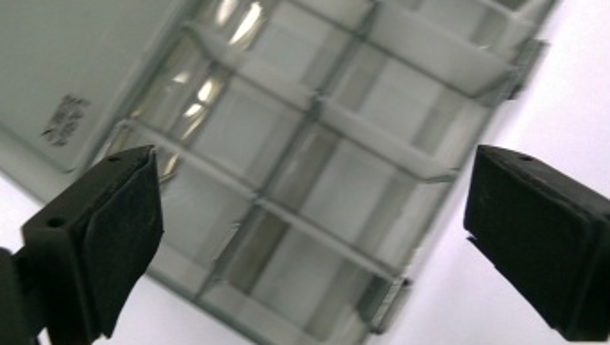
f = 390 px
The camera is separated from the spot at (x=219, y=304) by 6.1 inches.
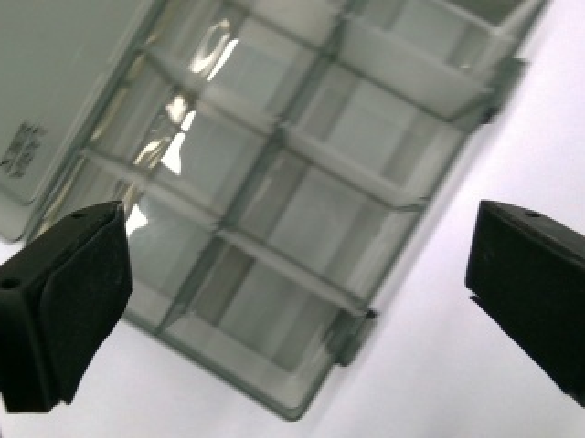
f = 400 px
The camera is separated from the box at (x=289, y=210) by 7.5 inches.
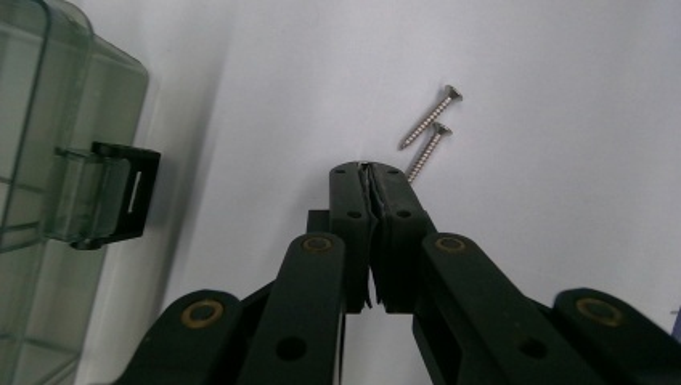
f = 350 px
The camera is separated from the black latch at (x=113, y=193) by 3.5 inches.
